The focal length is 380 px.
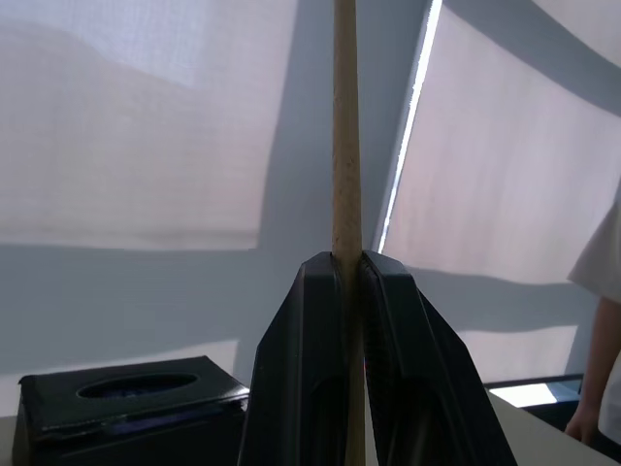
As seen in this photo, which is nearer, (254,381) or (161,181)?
(254,381)

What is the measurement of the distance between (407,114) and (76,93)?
27.96 inches

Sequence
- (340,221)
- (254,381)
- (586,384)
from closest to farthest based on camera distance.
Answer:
(254,381)
(340,221)
(586,384)

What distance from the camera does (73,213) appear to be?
2.150ft

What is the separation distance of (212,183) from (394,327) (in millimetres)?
747

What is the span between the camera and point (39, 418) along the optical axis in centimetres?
32.0

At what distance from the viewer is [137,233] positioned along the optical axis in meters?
0.72

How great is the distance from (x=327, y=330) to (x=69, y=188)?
0.72m

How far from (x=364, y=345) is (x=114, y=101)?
0.72m

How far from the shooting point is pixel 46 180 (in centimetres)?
62.7

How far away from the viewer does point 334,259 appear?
91 mm

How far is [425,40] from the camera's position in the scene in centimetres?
92.1

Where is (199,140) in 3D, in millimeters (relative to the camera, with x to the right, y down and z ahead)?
(-215, -180, 743)

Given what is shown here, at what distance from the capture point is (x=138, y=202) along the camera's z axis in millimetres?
708

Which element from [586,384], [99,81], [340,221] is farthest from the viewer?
[586,384]

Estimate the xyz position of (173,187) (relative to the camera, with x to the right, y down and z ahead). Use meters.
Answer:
(-0.263, -0.087, 0.736)

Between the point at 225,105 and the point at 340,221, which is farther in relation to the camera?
the point at 225,105

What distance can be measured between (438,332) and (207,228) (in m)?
0.76

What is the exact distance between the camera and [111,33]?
635mm

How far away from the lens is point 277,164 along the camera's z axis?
829 mm

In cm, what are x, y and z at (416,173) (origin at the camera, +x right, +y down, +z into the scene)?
(27.8, -15.9, 101.3)

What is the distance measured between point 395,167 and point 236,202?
421 millimetres

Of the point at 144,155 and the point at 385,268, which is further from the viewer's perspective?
the point at 144,155
